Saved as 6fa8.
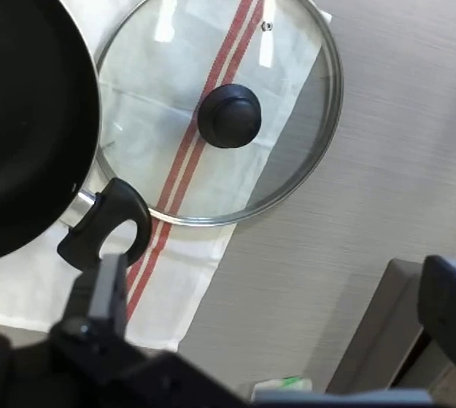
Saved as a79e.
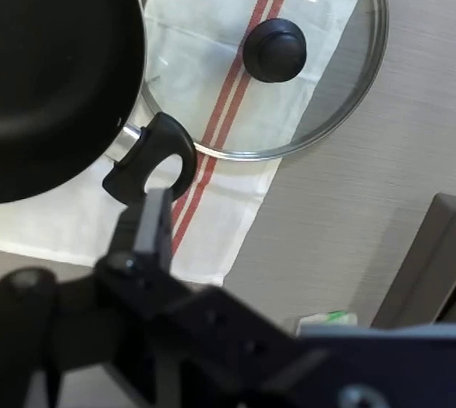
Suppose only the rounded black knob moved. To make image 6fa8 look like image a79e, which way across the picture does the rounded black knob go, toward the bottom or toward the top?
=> Toward the top
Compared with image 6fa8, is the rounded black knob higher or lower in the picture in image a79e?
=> Higher
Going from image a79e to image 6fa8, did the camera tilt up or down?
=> Up
